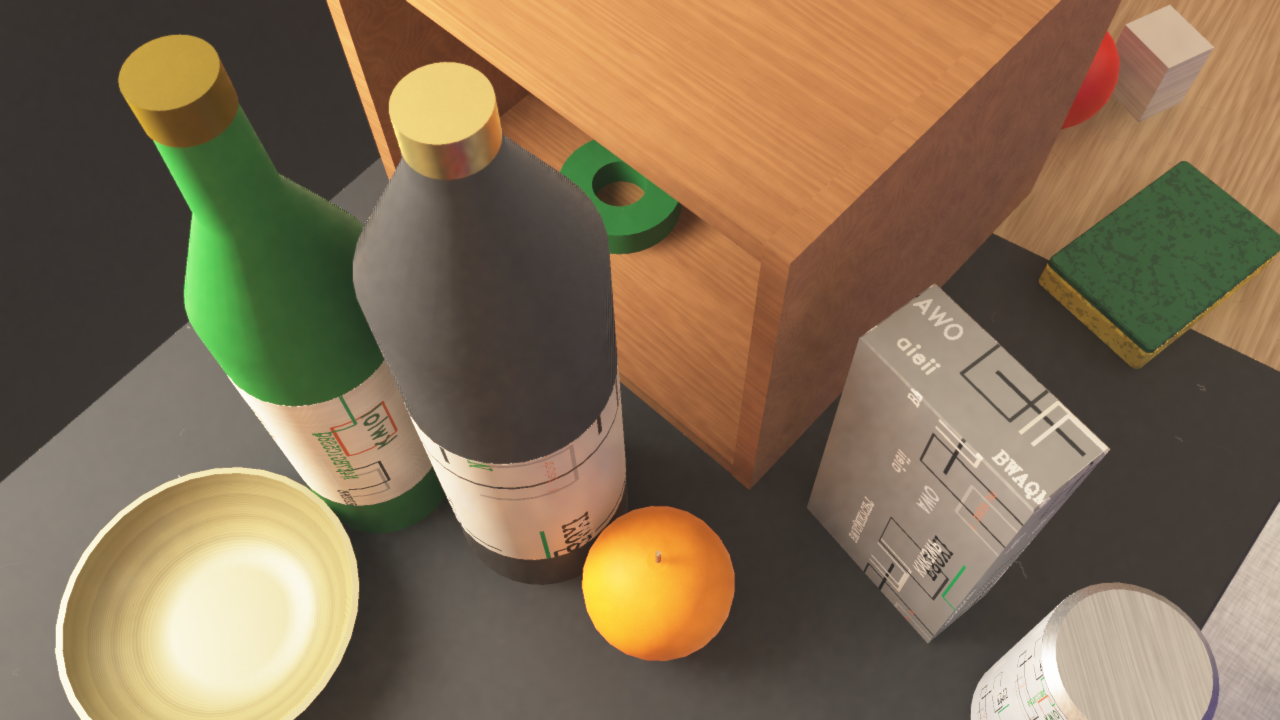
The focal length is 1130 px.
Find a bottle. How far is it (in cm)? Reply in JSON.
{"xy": [280, 295], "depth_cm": 40.7}
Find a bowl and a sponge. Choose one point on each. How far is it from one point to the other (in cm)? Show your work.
Bowl: pixel (209, 603), depth ≈ 56.7 cm
Sponge: pixel (1160, 263), depth ≈ 62.7 cm
Gap across the image ≈ 53.2 cm
Depth gap = 62.7 − 56.7 = 6.0 cm
Total distance = √(gap across the image² + depth gap²) = √(53.2² + 6.0²) = 53.5 cm
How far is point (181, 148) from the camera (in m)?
0.350
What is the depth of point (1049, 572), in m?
0.571
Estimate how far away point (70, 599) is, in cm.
54.0
